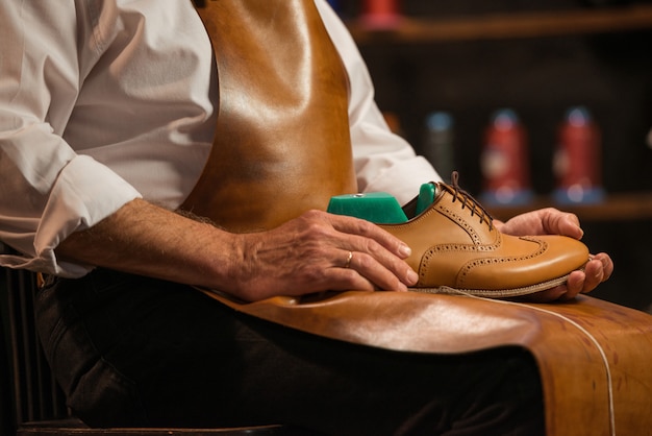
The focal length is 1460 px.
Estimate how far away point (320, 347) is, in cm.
149.3
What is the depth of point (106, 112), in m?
1.678
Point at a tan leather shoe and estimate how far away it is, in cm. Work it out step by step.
Location: (481, 251)
Edge pixels: (379, 224), (579, 268)
Size in the image = √((579 − 379)² + (268 − 224)²) = 205 px
Physical size ≈ 22.0 cm
Depth = focal length × physical size / size in the image = 1460 × 22.0 / 205 = 156.7 cm
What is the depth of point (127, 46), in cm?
166.9
